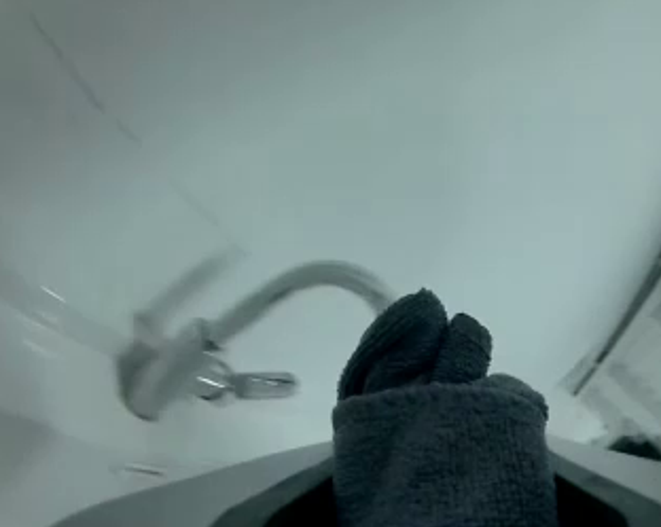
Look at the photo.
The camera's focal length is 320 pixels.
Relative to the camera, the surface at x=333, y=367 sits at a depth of 19.6 inches.
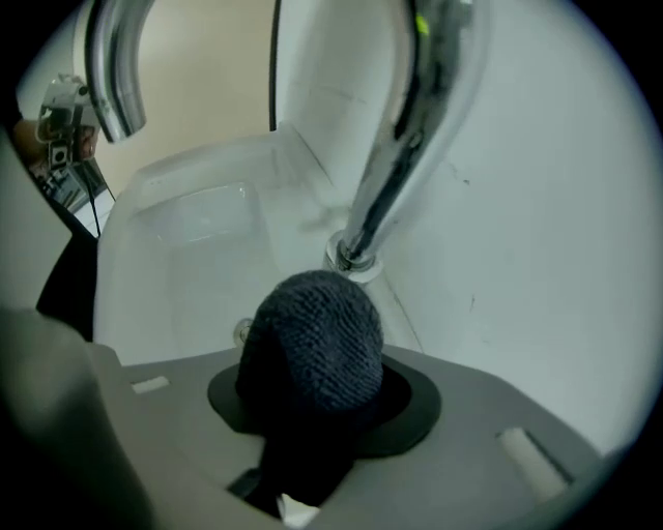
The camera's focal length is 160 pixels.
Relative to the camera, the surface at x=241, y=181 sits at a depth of 12.2 inches.
